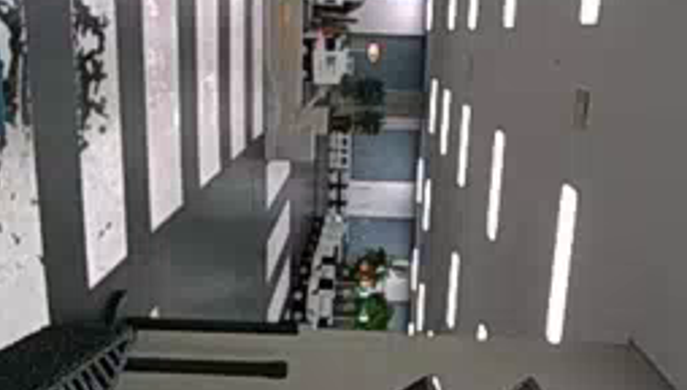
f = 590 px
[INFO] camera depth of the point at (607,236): 141.5 inches.
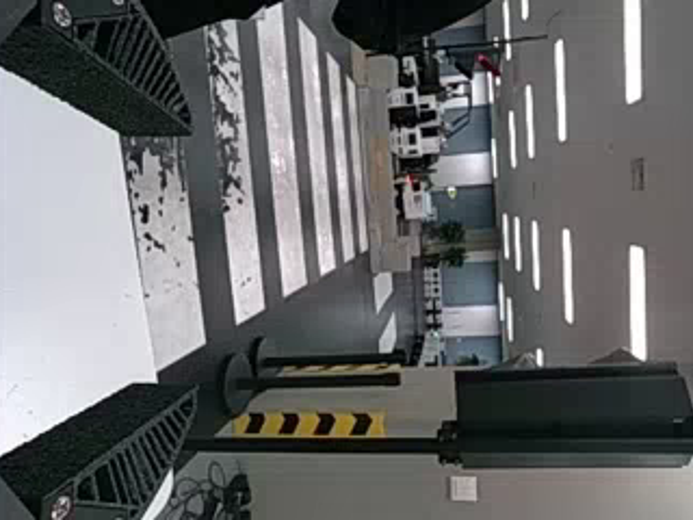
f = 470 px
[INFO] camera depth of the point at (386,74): 258.6 inches.
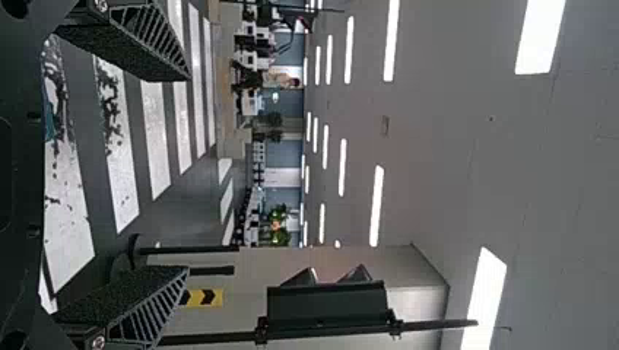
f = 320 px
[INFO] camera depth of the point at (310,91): 484.6 inches.
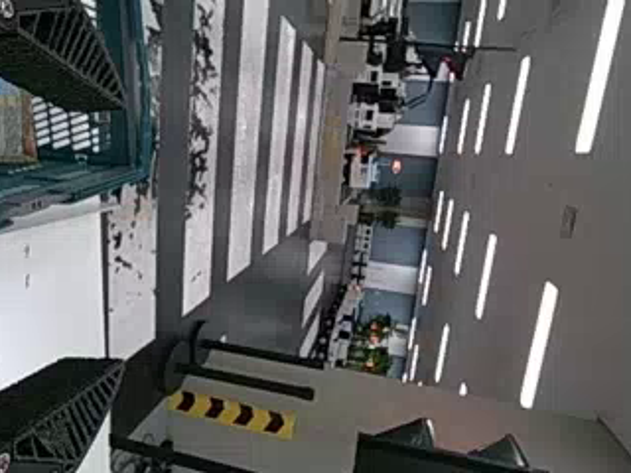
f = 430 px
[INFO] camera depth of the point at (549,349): 150.7 inches.
